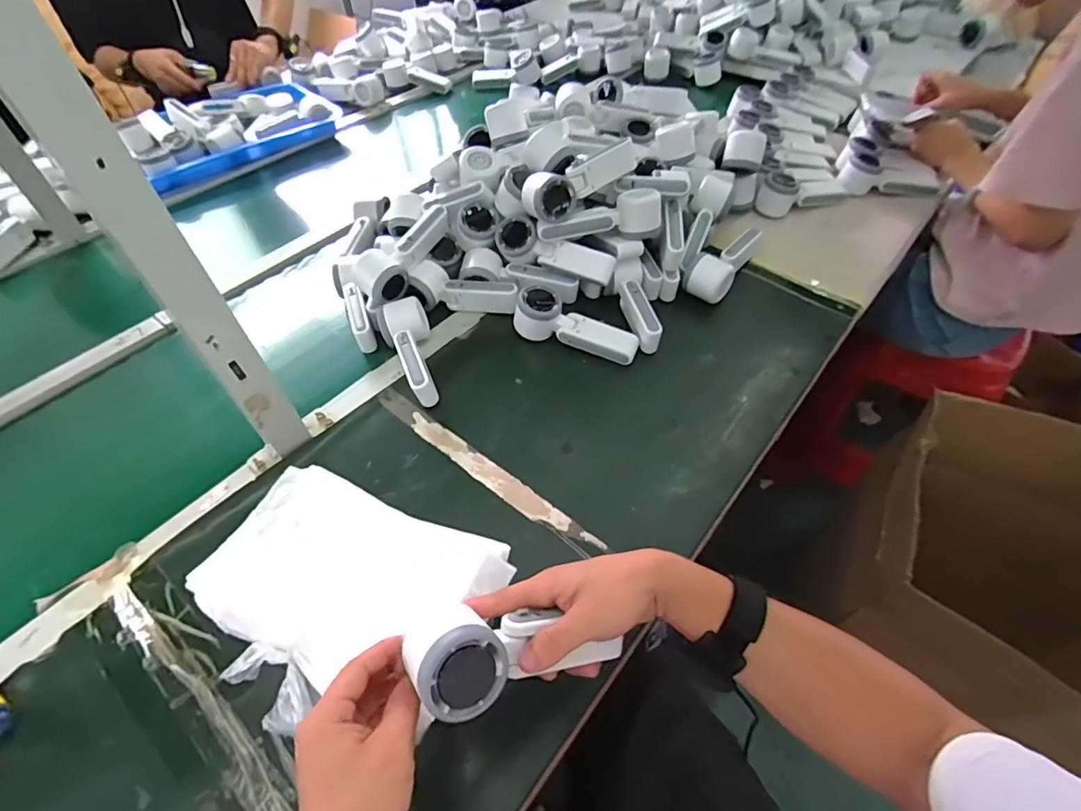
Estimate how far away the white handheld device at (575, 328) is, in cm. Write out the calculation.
Edge pixels: (515, 304), (632, 362)
Actual size ~ 16.8 cm
Size in the image = sqrt((632 - 515)**2 + (362 - 304)**2) = 131 px
Focal length ~ 520 px
Distance = focal length * actual size / size in the image = 520 * 16.8 / 131 = 66.7 cm
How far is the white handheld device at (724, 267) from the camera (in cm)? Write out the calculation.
Edge pixels: (755, 228), (705, 302)
Actual size ~ 13.0 cm
Size in the image = sqrt((755 - 705)**2 + (302 - 228)**2) = 89 px
Distance = focal length * actual size / size in the image = 520 * 13.0 / 89 = 76.0 cm
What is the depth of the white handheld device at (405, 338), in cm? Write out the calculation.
Edge pixels: (398, 299), (430, 407)
Actual size ~ 14.2 cm
Size in the image = sqrt((430 - 398)**2 + (407 - 299)**2) = 113 px
Distance = focal length * actual size / size in the image = 520 * 14.2 / 113 = 65.3 cm
